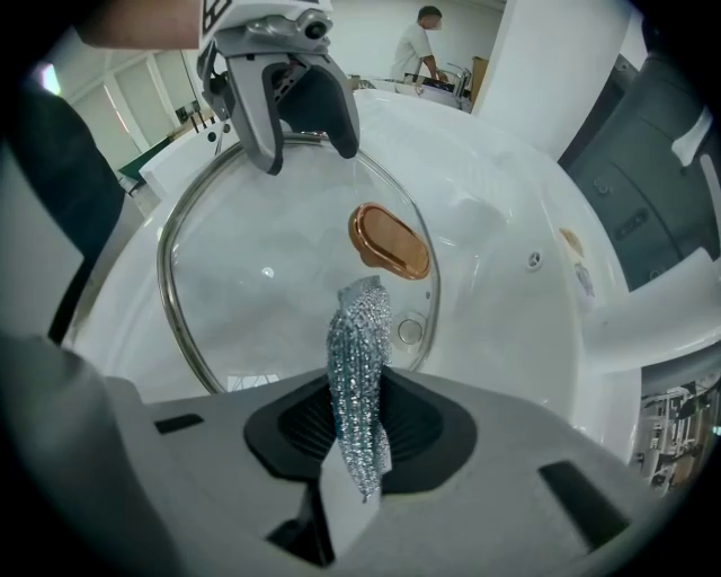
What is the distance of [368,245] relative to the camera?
9.8 cm

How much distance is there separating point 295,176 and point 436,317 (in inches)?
10.59

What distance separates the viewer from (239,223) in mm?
123

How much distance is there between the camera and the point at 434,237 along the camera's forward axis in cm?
27.3

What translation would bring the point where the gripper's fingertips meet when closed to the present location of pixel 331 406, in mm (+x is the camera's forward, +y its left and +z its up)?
(-29, 9, -13)

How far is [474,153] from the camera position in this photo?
25.3 cm

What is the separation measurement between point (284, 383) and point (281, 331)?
5.37 inches

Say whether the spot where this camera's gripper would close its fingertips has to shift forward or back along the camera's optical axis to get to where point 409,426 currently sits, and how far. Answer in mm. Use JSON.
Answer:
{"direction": "back", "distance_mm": 45}

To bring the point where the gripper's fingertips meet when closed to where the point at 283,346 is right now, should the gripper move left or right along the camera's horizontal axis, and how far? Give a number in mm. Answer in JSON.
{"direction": "left", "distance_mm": 92}

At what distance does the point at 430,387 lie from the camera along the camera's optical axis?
7.0 cm

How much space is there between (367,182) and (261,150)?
16.5 cm

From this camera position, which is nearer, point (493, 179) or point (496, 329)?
point (496, 329)

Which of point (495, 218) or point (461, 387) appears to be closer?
point (461, 387)

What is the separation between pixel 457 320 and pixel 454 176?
0.747 feet

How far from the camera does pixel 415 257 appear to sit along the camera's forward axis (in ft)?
0.394

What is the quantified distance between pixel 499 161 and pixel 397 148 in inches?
8.51

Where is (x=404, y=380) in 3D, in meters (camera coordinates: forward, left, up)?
(0.082, -0.023, -0.053)

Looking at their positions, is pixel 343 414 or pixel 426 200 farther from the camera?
pixel 426 200

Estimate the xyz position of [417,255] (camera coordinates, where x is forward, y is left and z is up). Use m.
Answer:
(0.122, -0.041, 0.020)

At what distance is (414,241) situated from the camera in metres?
0.121

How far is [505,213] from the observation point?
20.4 cm

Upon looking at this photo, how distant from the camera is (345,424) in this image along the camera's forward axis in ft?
0.246

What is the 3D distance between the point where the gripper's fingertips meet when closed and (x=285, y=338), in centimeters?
13.0

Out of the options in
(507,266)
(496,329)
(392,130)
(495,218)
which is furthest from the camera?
(392,130)

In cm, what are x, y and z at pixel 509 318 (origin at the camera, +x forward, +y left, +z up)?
(14.8, -16.1, -4.0)

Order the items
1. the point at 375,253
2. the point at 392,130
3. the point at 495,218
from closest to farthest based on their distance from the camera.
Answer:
1. the point at 375,253
2. the point at 495,218
3. the point at 392,130

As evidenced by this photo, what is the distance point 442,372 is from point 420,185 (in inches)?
10.83
